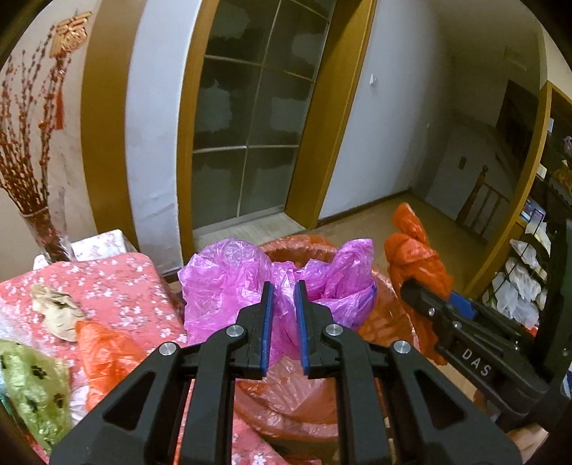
The point at x=109, y=296 from the point at x=370, y=229, distance?
[A] 1167 mm
[B] 3543 mm
[C] 670 mm
[D] 2034 mm
D
The point at x=371, y=337 vs the point at x=257, y=253, which is nearer the lens?
[A] the point at x=371, y=337
[B] the point at x=257, y=253
B
How far away does the point at x=109, y=296 sit from the point where this was shot?
[A] 765 mm
[B] 194 mm
[C] 385 mm
B
camera to the point at x=370, y=229 distance pls
[A] 1236 mm
[B] 780 mm
[C] 492 mm
[D] 1958 mm
D
What depth does the camera see the point at x=428, y=133 at?
[A] 4421 mm
[B] 1535 mm
[C] 2605 mm
[D] 7504 mm
C
